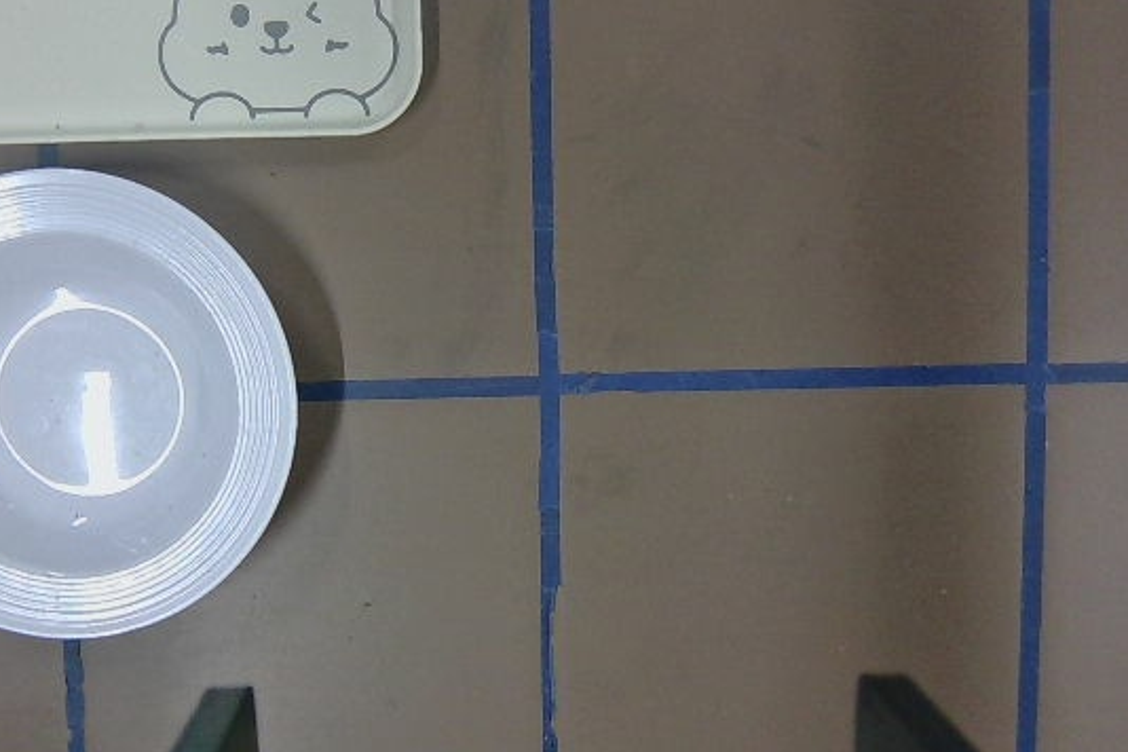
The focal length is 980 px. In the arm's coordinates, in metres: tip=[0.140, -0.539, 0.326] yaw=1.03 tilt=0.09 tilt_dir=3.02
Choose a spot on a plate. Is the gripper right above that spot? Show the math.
Plate: pixel (62, 374)
Going straight down, the gripper lands at: (529, 456)
Gap right in the image ~ -0.230 m
Gap up in the image ~ 0.045 m
Image right, in the arm's axes = (cos(yaw), sin(yaw)) = (cos(1.03), sin(1.03)) = (0.515, 0.857)
Image up, in the arm's axes = (-sin(yaw), cos(yaw)) = (-0.857, 0.515)
Move = gap right * image right + gap up * image up = -0.230 * (0.515, 0.857) + 0.045 * (-0.857, 0.515) = (-0.157, -0.174) m
New position = tip + move = (0.140, -0.539) + (-0.157, -0.174) = (-0.017, -0.713) m
Distance to move = sqrt((-0.157)**2 + (-0.174)**2) = 0.234 m
Lined up (within 0.02 m)? 0.234 >= 0.02, so no
